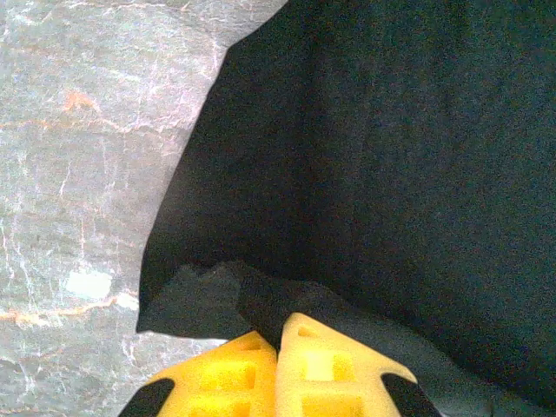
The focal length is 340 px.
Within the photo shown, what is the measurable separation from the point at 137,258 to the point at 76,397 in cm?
11.6

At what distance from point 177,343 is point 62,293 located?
0.287ft

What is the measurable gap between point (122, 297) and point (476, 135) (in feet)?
0.96

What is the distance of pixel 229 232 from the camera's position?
244 mm

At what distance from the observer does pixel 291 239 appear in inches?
9.99

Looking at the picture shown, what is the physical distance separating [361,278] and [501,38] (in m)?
0.21

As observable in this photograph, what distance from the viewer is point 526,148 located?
27.3 cm

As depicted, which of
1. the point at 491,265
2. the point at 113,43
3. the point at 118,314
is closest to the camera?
the point at 113,43

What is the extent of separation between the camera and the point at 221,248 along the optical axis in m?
0.24

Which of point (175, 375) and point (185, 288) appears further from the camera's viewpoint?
point (185, 288)

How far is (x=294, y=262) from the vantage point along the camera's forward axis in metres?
0.26

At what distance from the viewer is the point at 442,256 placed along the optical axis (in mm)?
279

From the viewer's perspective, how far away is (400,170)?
0.26 meters

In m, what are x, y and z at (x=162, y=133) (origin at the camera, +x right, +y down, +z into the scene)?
(-0.073, -0.050, 0.222)

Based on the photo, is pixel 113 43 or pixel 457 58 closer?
pixel 113 43

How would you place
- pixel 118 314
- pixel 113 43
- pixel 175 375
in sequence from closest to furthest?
pixel 175 375 < pixel 113 43 < pixel 118 314

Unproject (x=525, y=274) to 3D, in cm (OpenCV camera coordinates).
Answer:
(21.9, 5.7, 29.5)

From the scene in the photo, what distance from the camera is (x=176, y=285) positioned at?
9.07 inches

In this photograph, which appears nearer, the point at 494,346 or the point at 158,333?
the point at 158,333

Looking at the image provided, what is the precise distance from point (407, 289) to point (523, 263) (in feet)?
0.35

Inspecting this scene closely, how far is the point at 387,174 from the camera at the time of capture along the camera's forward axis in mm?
258

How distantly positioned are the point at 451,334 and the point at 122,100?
317mm

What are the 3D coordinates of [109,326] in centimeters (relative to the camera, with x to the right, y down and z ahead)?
(-11.7, 8.3, 24.1)
